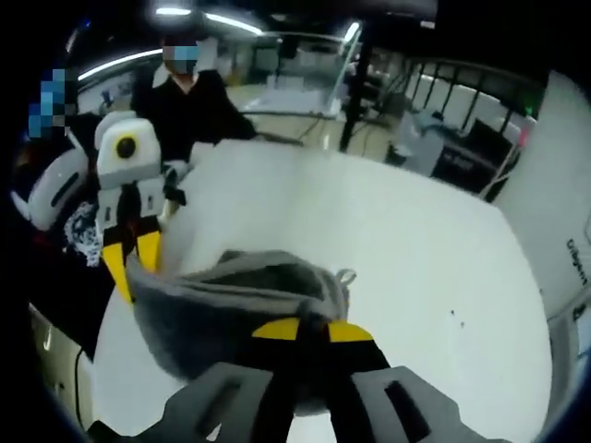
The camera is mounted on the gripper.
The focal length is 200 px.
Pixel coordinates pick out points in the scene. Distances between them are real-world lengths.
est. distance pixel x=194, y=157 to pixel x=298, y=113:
34.4cm
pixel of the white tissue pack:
no white tissue pack visible
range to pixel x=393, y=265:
32.0cm
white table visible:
yes
